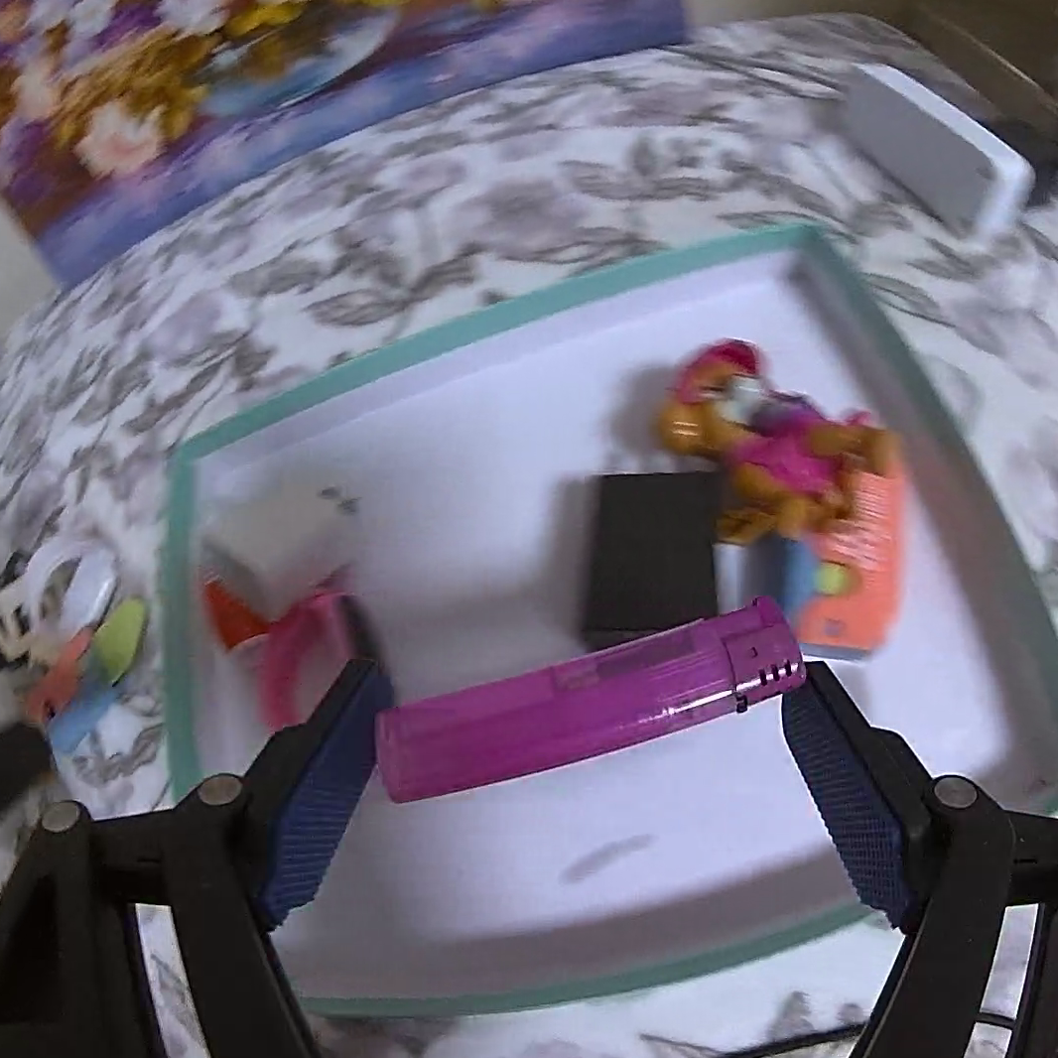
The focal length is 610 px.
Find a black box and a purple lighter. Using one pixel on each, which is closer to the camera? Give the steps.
Black box: pixel (647, 555), depth: about 17.1 cm
Purple lighter: pixel (590, 704), depth: about 10.1 cm
Compare the depths: 10.1 < 17.1
Closer: purple lighter
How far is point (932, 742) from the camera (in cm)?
15.7
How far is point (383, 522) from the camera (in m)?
0.224
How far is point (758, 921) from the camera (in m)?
0.146
